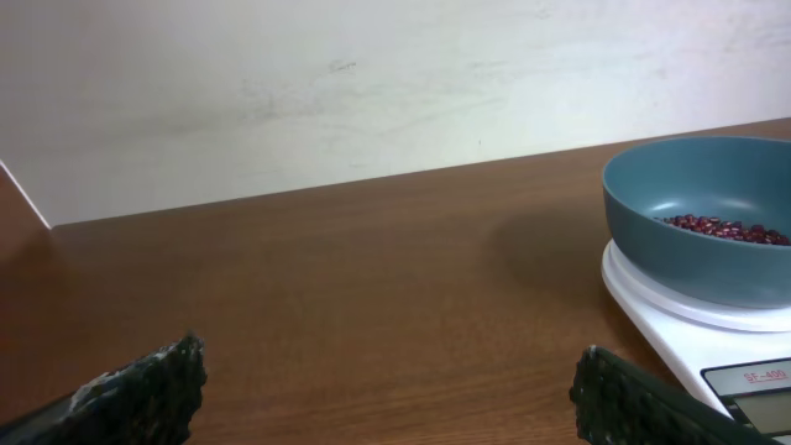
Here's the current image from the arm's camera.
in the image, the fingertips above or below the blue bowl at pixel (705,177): below
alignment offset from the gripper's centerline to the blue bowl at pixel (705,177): 27.1 cm right and 4.5 cm down
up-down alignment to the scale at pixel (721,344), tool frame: 11.3 cm down
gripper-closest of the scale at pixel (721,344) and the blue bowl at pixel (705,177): scale
